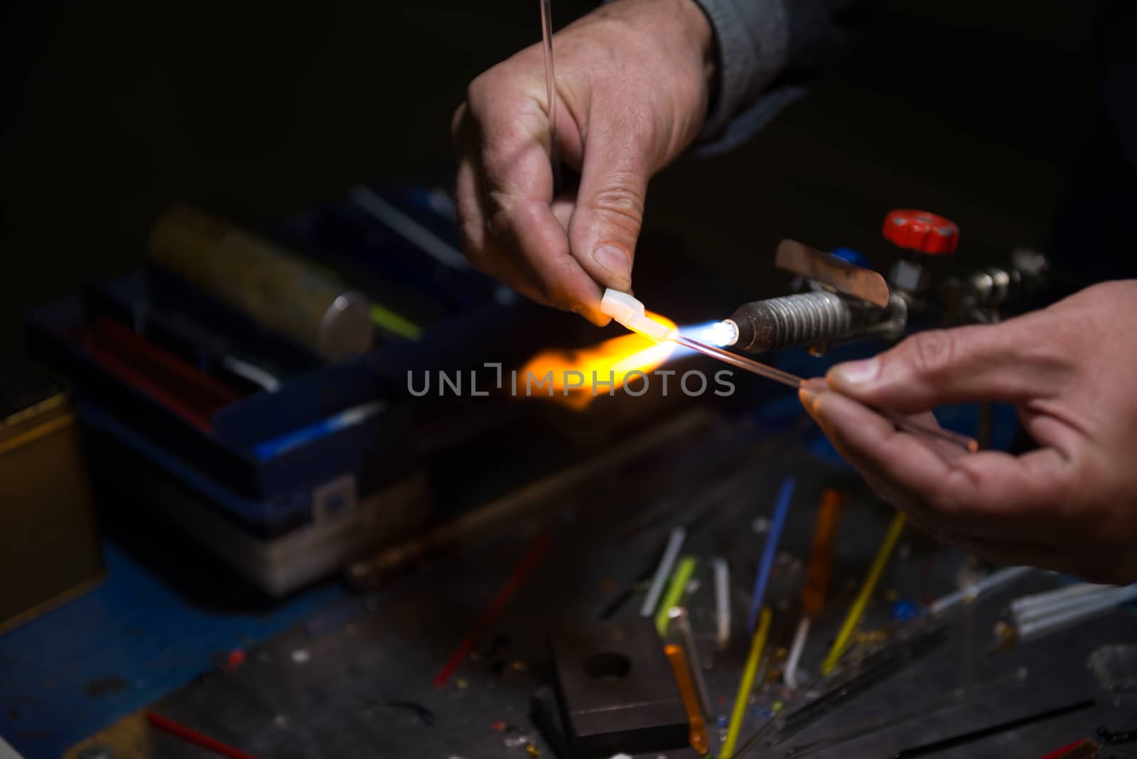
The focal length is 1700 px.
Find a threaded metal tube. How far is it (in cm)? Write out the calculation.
Location: (795, 320)
Edges: (738, 328), (861, 313)
Apparent size = √((861 - 738)² + (328 - 313)²) = 124 px
Physical size ≈ 4.0 cm
Distance = focal length · physical size / apparent size = 1700 · 4.0 / 124 = 54.8 cm
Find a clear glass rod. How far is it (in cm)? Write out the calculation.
Location: (799, 381)
Edges: (668, 337), (977, 448)
Apparent size = √((977 - 668)² + (448 - 337)²) = 328 px
Physical size ≈ 10.3 cm
Distance = focal length · physical size / apparent size = 1700 · 10.3 / 328 = 53.4 cm
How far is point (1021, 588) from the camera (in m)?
0.659
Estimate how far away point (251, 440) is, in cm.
64.3
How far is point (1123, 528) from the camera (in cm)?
51.3
